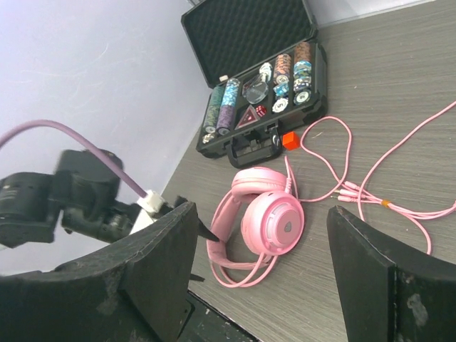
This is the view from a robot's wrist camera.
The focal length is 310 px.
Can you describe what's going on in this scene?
A pair of pink headphones lies on a grey wood-look surface beside a white wall, with pink cables spread out to the right. Behind them is an open black case holding rows of what look like poker chips, with a small orange cube next to it. Dark gripper parts fill the lower part of the view, and a blurry black device with a pinkish cable is on the left.

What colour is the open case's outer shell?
Black

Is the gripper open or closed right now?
Open

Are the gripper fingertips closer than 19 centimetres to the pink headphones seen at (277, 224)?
No.

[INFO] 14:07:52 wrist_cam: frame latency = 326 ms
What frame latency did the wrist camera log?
326 ms

